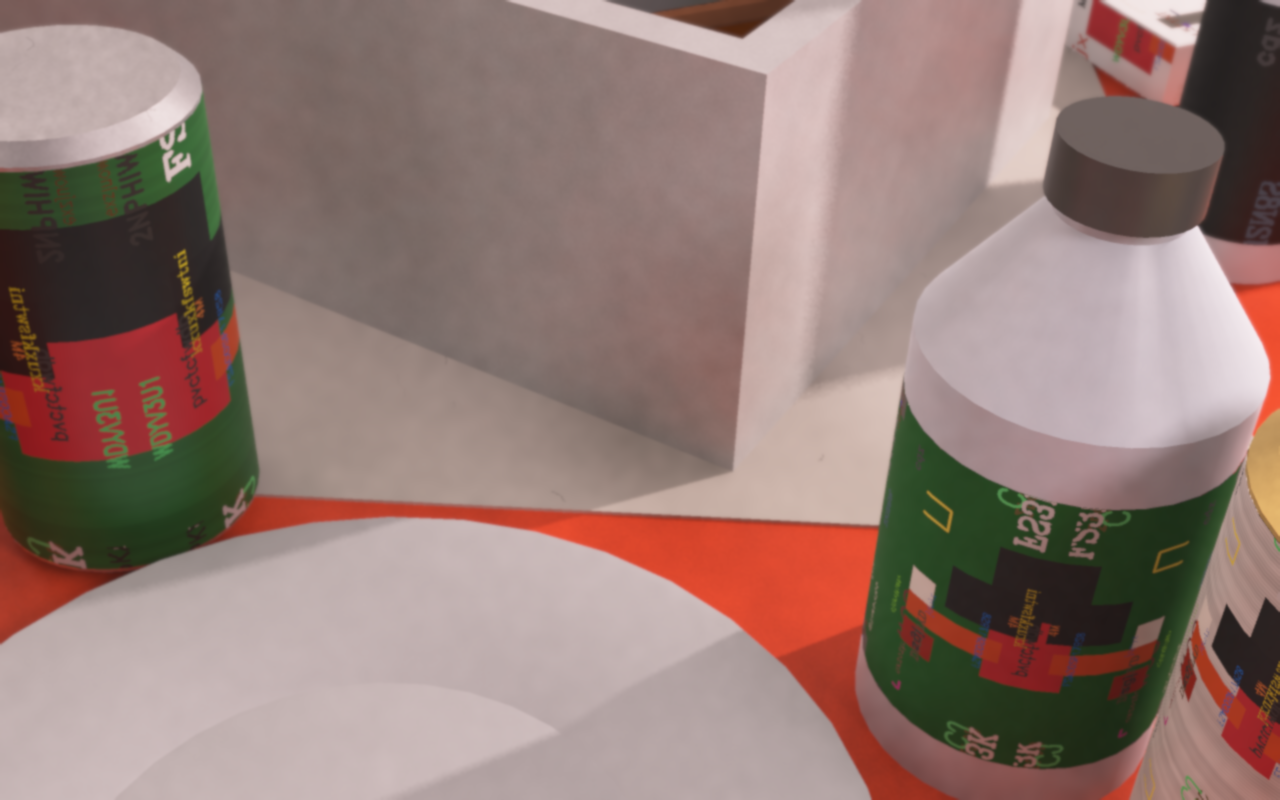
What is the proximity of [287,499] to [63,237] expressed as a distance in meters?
0.112

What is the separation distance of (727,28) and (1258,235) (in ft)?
0.609

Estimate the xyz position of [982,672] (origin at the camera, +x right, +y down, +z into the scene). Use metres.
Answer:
(0.071, 0.057, 0.327)

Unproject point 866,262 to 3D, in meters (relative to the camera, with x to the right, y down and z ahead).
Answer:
(0.069, -0.042, 0.479)

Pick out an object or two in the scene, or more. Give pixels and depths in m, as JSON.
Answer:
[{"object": "can", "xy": [114, 306], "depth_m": 0.350}]

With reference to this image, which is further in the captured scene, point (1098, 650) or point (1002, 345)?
point (1098, 650)

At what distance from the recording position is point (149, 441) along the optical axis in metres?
0.374

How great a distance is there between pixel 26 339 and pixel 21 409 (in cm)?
2.2

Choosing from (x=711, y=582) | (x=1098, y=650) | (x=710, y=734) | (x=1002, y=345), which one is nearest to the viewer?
(x=1002, y=345)

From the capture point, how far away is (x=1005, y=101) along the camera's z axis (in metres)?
0.555

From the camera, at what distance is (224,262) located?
0.378 meters

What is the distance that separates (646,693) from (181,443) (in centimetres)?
12.7

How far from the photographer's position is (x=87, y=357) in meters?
0.355

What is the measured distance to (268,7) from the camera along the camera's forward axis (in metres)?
0.441

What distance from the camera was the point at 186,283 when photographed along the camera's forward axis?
0.361 meters

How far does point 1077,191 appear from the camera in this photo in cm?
28.3

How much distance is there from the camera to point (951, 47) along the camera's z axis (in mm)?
480

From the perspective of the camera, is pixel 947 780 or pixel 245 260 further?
pixel 245 260
